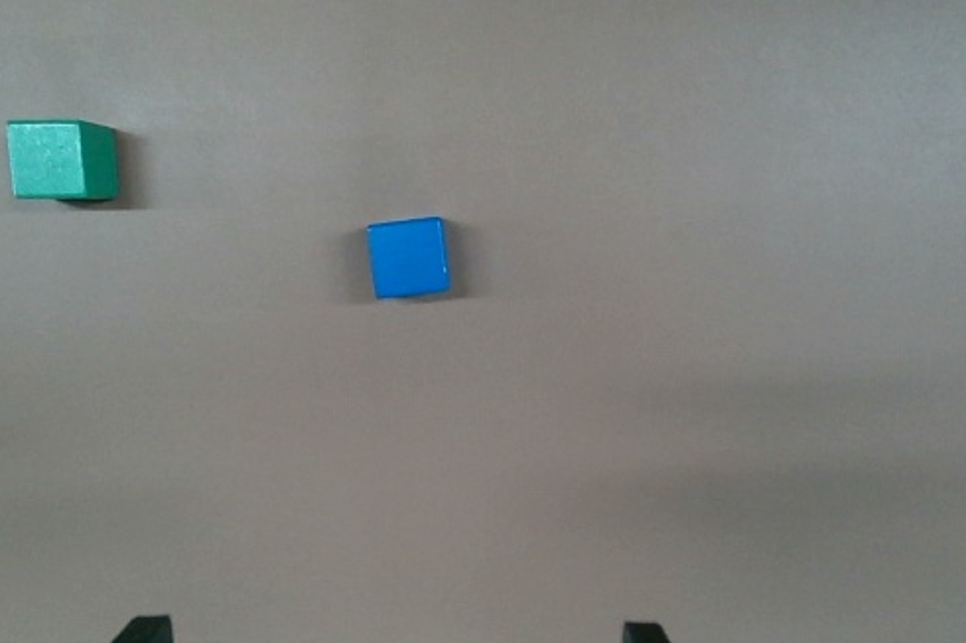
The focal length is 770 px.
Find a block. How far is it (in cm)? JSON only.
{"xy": [64, 160], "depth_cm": 49.4}
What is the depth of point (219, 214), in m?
0.550
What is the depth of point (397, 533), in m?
0.592
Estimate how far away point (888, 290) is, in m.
0.556
